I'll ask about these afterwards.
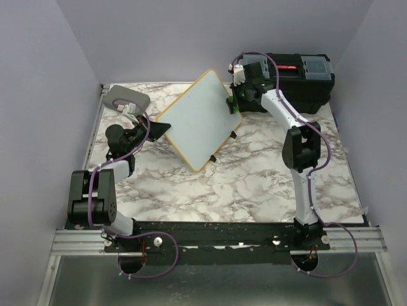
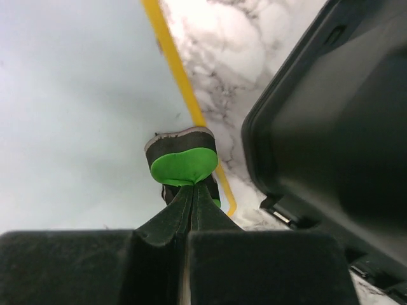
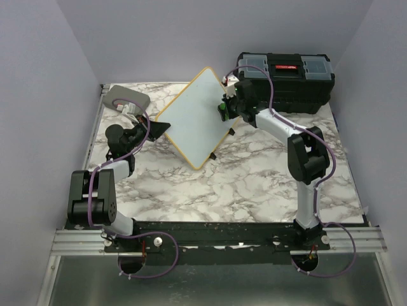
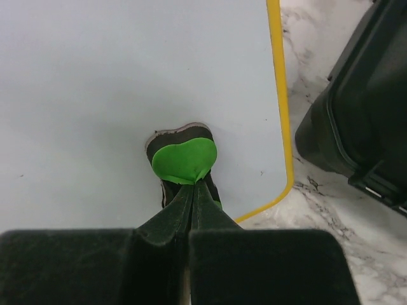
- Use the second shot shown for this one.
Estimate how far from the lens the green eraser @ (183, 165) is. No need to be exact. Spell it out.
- Thirteen centimetres
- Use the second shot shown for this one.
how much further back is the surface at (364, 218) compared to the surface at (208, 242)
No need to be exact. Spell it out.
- Three centimetres
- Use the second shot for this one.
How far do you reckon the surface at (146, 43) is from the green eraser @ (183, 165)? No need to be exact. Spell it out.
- Six centimetres
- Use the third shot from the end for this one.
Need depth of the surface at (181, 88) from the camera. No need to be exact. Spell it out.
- Thirteen centimetres
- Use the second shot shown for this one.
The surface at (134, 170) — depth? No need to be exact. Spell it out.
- Fifteen centimetres
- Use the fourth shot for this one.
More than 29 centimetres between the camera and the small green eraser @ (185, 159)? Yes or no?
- No
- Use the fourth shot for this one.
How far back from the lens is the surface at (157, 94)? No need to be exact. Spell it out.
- Twelve centimetres
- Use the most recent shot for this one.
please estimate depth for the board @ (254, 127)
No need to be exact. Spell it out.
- Fifteen centimetres
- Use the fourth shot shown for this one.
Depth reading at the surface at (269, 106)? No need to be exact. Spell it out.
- Fourteen centimetres
